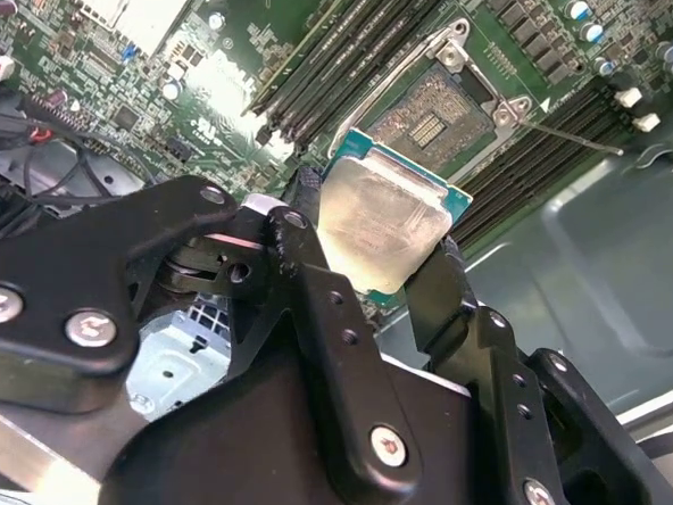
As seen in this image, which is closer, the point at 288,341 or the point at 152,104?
the point at 288,341

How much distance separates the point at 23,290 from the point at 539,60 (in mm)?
251

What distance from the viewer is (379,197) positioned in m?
0.137

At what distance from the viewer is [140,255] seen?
79 mm

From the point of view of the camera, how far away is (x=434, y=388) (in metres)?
0.089

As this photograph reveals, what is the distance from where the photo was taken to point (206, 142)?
26.7 centimetres

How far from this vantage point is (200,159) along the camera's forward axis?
273 mm

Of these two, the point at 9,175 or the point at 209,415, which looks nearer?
the point at 209,415

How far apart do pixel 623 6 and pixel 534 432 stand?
235mm

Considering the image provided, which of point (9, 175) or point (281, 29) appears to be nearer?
point (281, 29)

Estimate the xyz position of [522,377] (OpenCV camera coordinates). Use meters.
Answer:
(0.039, 0.026, 0.094)

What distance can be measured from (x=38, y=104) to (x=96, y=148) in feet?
0.118

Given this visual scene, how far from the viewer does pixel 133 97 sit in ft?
0.828

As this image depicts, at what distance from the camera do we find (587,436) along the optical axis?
0.308ft

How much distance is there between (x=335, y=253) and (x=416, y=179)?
0.035 metres

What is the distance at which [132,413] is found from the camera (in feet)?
0.207

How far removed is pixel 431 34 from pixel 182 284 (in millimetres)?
193

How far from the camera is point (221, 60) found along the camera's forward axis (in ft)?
0.788

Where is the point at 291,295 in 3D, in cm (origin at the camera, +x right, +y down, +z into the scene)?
(-0.9, 0.8, 8.9)

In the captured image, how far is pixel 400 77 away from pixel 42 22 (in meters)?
0.187

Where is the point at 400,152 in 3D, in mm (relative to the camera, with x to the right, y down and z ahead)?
(38, -58, 264)

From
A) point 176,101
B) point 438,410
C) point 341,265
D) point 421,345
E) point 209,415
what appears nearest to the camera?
point 209,415

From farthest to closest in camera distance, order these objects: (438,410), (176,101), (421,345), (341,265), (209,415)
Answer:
(176,101) > (341,265) > (421,345) > (438,410) > (209,415)
